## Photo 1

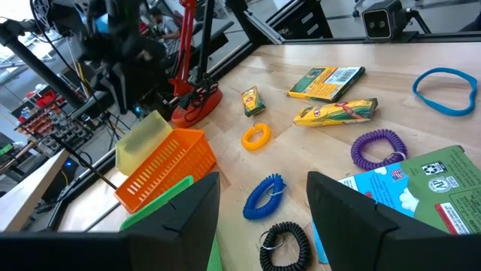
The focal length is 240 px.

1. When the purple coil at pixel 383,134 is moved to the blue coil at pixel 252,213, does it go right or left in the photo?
left
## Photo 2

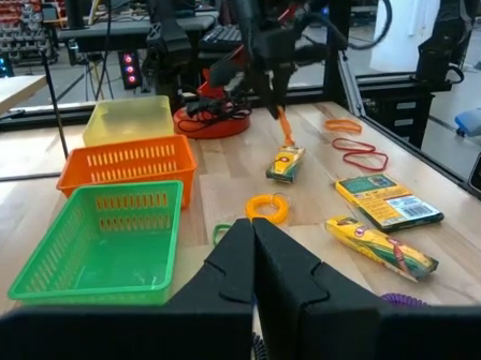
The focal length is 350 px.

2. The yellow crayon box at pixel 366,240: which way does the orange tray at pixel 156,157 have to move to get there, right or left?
right
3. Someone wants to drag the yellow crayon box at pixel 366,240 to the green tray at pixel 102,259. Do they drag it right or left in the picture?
left
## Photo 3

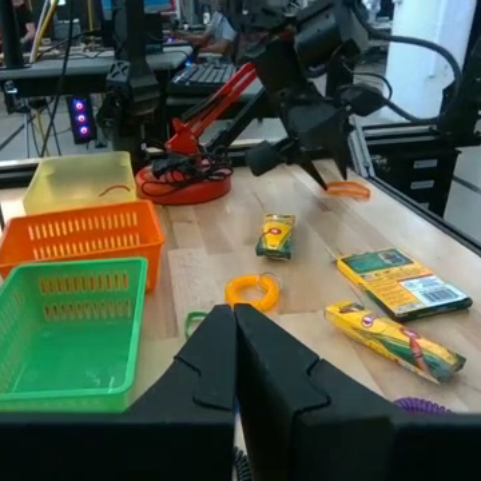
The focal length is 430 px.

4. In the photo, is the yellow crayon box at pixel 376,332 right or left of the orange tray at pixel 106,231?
right
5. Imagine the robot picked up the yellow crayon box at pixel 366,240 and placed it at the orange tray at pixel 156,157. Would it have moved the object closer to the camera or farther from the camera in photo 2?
farther
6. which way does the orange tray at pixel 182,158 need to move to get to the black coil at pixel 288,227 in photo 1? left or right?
right
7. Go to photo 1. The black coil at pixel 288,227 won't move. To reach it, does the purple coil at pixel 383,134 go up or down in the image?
down
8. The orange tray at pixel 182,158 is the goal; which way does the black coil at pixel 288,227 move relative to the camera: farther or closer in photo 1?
farther
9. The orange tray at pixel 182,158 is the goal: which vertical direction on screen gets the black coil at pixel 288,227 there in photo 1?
up
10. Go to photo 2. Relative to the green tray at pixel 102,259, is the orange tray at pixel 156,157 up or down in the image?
up
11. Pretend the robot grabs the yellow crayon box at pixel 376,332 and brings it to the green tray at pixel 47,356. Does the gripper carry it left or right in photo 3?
left
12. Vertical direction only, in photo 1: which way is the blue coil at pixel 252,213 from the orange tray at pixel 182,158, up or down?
down
